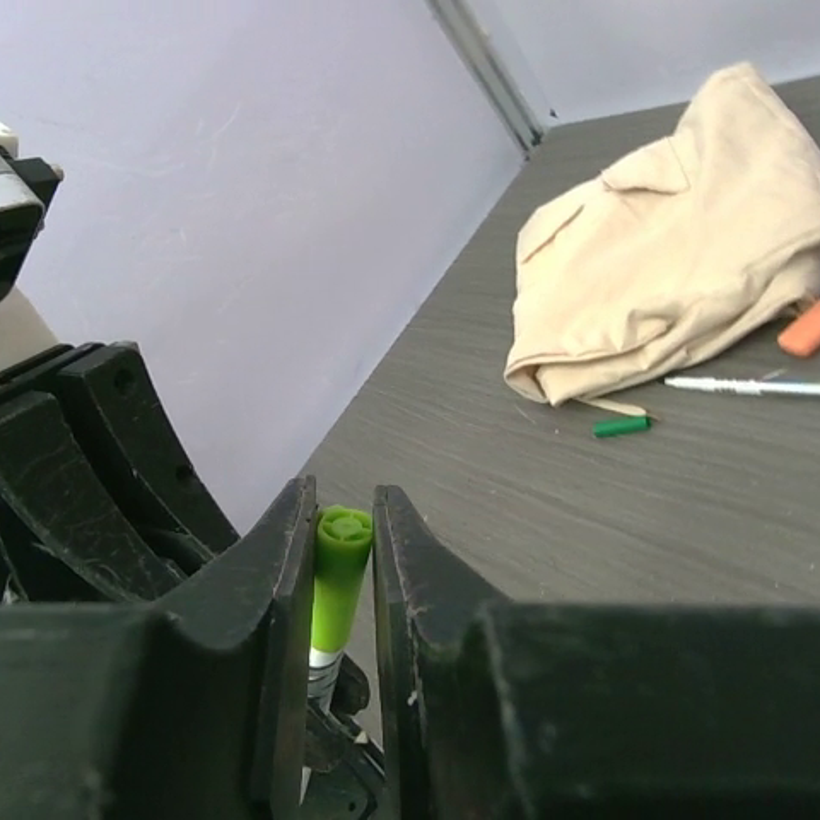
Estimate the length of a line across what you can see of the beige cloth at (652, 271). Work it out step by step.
Physical size ≈ 29.2 cm
Opposite edges: (507, 382), (815, 147)
Size in pixels = √((815 − 507)² + (382 − 147)²) = 387 px
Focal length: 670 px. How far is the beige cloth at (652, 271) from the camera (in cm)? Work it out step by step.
Distance = focal length × physical size ÷ size in pixels = 670 × 29.2 ÷ 387 = 50.6 cm
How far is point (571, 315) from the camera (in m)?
0.562
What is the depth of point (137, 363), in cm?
18.8
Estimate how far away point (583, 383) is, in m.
0.529
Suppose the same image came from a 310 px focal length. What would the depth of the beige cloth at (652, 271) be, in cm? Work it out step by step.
Distance = focal length × physical size ÷ size in pixels = 310 × 29.2 ÷ 387 = 23.4 cm
